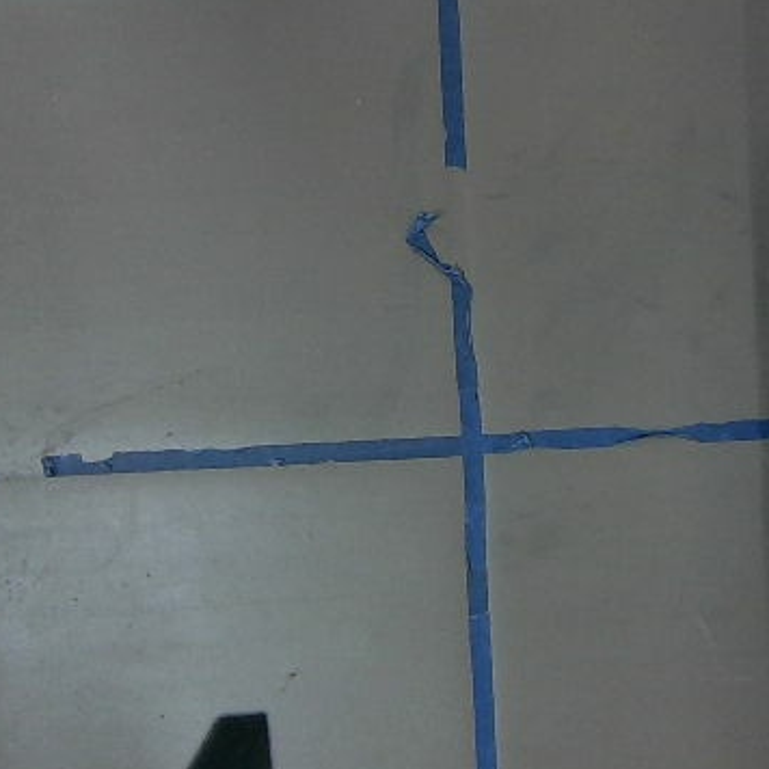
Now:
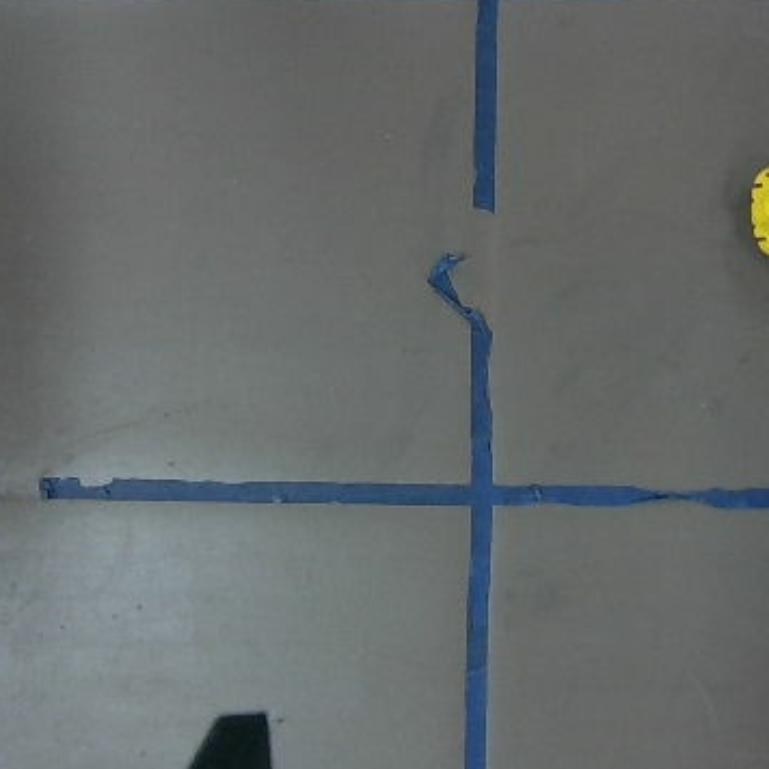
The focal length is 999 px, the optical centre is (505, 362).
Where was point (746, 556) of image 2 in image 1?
[733, 487]
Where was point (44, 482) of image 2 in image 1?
[46, 461]
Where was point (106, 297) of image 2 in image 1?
[95, 276]
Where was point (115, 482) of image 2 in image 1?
[116, 456]
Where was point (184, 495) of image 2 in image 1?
[185, 464]
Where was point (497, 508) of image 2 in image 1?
[489, 457]
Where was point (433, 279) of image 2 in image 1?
[411, 239]
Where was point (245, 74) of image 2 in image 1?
[214, 49]
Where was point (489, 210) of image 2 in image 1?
[461, 168]
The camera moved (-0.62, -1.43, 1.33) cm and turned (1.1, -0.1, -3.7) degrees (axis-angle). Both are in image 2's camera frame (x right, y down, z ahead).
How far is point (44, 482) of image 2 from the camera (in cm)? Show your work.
In image 1: (46, 461)
Lens distortion: small
With the camera's turn undone = (46, 461) rotated by (-1.1, 0.1, 3.7) degrees = (41, 450)
Disparity in y = 450 - 482 = -32 px
Pixels from centre = 450 - 362 = 88 px
Depth = (focal length * move down - pixels from centre * move ahead) / disparity = (999 * (-1.43) - 88 * 1.33) / (-32) = (-1428.57 - 117.04) / (-32) = -1545.61 / (-32) = 48.3 cm
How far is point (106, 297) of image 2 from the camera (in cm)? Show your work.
In image 1: (95, 276)
Lens distortion: small
With the camera's turn undone = (95, 276) rotated by (-1.1, 0.1, 3.7) degrees = (104, 269)
Disparity in y = 269 - 297 = -28 px
Pixels from centre = 269 - 362 = -93 px
Depth = (focal length * move down - pixels from centre * move ahead) / disparity = (999 * (-1.43) - (-93) * 1.33) / (-28) = (-1428.57 - (-123.69)) / (-28) = -1304.88 / (-28) = 46.6 cm
